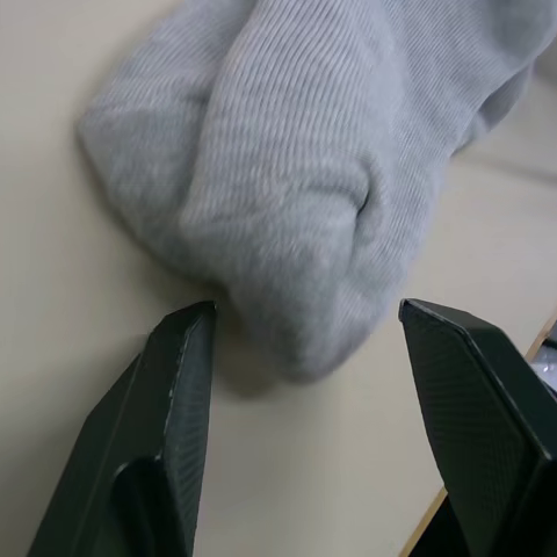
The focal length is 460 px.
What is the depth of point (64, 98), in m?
0.090
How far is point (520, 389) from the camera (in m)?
0.063
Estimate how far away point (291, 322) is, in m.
0.081
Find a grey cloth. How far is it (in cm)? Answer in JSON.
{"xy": [273, 142], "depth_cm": 7.6}
